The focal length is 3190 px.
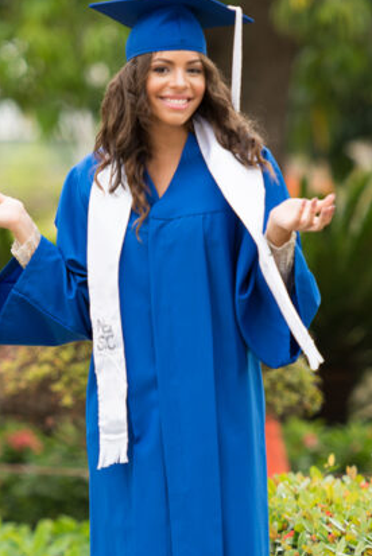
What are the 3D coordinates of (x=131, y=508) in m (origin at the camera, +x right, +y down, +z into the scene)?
(-0.13, 0.55, 7.60)

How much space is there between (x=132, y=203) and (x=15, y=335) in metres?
0.52

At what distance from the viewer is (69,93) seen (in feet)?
123

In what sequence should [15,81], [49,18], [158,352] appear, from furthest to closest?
[15,81]
[49,18]
[158,352]

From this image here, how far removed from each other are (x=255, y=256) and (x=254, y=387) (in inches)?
14.9

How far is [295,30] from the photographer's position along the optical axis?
2619 cm

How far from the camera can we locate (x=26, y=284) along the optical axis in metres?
7.86

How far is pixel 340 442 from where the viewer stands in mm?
15819

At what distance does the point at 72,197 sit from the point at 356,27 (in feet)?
57.8

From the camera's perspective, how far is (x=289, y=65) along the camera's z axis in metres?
26.0

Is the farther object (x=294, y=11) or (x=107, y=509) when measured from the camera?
(x=294, y=11)

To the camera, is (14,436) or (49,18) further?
(49,18)

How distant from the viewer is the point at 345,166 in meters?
50.0

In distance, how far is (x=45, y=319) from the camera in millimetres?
8025

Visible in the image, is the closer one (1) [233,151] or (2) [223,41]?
(1) [233,151]

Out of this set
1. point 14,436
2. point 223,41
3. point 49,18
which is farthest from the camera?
point 49,18

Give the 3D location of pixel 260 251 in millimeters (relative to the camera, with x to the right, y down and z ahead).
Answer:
(175, -63, 7440)

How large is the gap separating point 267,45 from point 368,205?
6465mm

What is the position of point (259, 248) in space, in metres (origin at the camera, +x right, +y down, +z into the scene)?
(0.17, -0.07, 7.46)

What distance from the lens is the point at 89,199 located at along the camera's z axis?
25.9 ft

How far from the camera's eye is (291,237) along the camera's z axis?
7.47 m

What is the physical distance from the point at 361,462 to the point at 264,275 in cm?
834

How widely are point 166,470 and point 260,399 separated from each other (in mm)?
473
